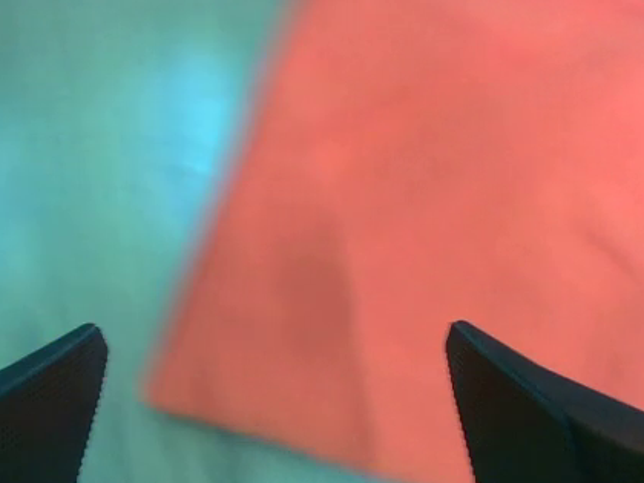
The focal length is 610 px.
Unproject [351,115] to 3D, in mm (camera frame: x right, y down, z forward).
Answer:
(13, -55, 268)

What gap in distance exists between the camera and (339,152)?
10.38 inches

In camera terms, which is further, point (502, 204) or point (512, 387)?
point (502, 204)

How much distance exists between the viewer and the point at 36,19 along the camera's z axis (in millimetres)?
246

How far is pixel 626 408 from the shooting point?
0.093 metres

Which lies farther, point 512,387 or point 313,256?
point 313,256

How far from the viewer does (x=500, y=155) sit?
0.919ft

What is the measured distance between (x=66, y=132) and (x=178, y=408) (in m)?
0.119

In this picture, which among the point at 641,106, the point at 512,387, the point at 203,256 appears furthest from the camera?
the point at 641,106

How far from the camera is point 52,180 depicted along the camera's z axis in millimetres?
236

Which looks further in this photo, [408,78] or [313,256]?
[408,78]

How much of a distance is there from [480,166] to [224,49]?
124 millimetres

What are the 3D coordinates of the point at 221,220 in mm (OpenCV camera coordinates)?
(-41, -9, 247)

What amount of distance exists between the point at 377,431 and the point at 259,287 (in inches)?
3.00

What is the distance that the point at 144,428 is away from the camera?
22.8 cm

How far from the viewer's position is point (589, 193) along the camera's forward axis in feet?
0.940

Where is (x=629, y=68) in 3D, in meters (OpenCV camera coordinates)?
(0.150, -0.085, 0.303)

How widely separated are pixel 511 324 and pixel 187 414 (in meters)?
0.143

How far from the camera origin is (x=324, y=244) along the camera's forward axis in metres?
0.255

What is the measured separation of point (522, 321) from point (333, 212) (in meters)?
0.096

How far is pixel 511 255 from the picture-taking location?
273mm

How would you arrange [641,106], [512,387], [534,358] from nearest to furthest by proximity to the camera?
[512,387], [534,358], [641,106]

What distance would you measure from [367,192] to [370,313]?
0.052 meters
